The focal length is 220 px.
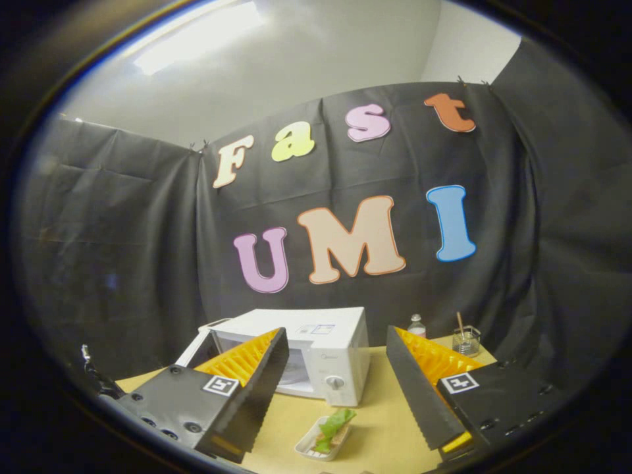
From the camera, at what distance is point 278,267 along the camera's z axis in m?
0.857

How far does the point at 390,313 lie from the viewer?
68.7 cm

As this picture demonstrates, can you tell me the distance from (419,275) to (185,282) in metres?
1.124

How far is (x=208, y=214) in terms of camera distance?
106.2 centimetres

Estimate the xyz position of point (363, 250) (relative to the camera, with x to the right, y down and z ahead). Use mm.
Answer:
(168, 54, 733)

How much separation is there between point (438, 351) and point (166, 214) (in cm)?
123.9

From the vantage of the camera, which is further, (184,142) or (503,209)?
(184,142)

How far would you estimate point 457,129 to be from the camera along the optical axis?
61.1cm

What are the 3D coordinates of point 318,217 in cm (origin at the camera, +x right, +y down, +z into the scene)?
(0.8, -8.3, 79.6)

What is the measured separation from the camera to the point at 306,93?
3.033ft

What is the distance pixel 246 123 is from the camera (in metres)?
1.047

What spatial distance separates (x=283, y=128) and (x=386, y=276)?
90.6cm

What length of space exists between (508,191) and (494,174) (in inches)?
3.66

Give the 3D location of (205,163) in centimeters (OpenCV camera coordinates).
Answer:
(-71.2, -52.5, 113.9)

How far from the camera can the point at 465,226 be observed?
603 millimetres

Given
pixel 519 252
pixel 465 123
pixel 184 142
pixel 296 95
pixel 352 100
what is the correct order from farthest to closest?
pixel 184 142
pixel 296 95
pixel 352 100
pixel 465 123
pixel 519 252

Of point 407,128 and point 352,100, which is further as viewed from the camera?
point 352,100

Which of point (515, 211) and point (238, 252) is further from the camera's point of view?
point (238, 252)

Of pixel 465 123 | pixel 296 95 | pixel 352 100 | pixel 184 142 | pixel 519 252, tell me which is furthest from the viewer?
pixel 184 142

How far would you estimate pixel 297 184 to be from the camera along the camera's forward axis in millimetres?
852

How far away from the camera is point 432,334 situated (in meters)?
0.622

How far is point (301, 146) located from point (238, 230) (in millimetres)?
522

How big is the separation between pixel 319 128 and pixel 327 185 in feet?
1.100
